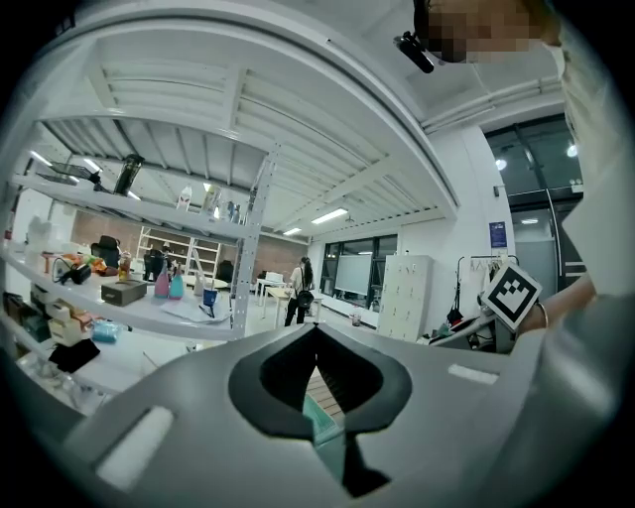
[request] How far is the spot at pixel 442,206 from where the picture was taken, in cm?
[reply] 211 cm
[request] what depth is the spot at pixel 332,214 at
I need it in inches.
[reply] 119 in
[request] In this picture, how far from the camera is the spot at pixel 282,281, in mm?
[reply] 4601 mm
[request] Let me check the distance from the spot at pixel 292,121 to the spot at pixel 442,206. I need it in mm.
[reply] 2662 mm
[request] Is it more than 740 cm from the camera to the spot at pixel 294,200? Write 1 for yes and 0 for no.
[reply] 0
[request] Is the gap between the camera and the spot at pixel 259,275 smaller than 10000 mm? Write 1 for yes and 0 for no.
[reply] 1
